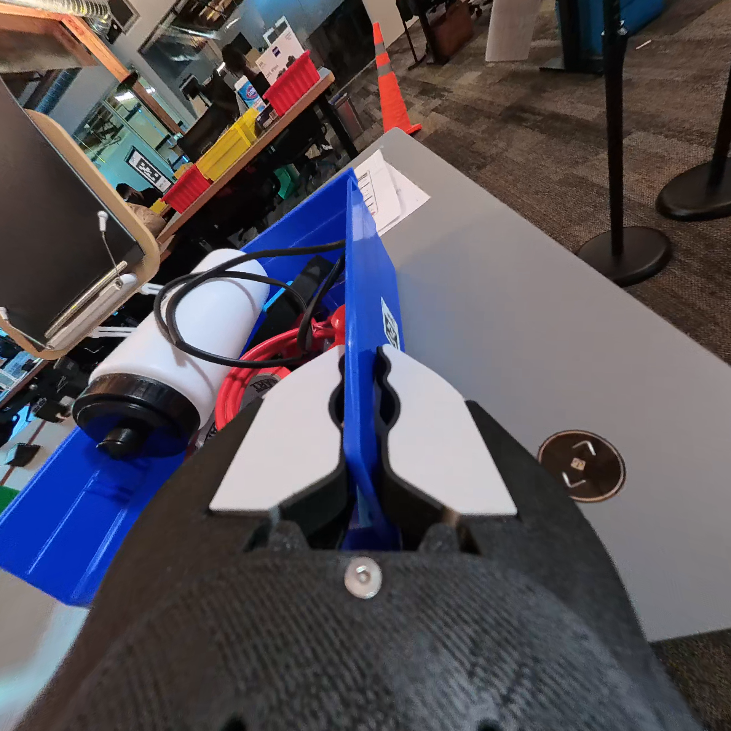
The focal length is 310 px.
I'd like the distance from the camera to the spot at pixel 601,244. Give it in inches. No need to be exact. The camera is 39 in from the spot at pixel 601,244.
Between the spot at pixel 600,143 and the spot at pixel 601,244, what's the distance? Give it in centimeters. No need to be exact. Estimated: 67 cm.
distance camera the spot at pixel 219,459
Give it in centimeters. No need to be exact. 8 cm or so.
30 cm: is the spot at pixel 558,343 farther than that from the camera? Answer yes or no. no
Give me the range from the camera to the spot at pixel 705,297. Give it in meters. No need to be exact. The camera is 0.79 m from the spot at pixel 705,297.
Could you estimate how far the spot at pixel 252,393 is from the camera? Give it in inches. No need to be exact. 9 in, roughly.
